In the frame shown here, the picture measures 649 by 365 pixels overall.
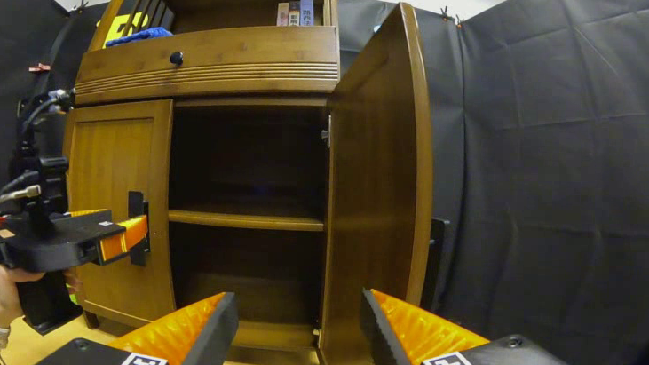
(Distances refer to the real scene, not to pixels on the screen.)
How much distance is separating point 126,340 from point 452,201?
3.766ft

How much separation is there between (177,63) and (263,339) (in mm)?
619

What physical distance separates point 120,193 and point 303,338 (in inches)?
18.51

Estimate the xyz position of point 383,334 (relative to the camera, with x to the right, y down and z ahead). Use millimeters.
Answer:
(26, 71, 101)

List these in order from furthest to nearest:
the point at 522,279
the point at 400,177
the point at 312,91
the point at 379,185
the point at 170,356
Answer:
the point at 522,279, the point at 312,91, the point at 379,185, the point at 400,177, the point at 170,356

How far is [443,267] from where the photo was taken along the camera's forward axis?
1.086m

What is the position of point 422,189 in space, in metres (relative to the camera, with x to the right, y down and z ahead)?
(0.054, 0.005, 0.150)

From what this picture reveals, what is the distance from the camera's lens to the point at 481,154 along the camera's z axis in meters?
0.982

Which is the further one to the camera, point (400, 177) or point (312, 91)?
point (312, 91)

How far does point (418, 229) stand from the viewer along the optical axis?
15.0cm

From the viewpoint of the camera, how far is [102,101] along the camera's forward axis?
16.17 inches

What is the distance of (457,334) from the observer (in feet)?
0.295

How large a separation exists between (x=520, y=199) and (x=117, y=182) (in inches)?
44.17

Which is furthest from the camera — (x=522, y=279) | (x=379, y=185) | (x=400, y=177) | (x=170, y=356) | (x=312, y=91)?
(x=522, y=279)

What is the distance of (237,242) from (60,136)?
2.834 feet

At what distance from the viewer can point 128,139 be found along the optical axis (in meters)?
0.416

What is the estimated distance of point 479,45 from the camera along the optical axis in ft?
3.129

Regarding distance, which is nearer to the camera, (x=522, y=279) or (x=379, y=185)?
(x=379, y=185)

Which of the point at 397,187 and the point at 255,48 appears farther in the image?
the point at 255,48

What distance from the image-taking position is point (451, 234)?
106.4 centimetres

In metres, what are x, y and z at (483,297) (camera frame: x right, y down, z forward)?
(0.616, 0.500, 0.892)

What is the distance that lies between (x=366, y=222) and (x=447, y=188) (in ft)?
3.053

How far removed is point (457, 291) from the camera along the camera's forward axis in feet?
3.321
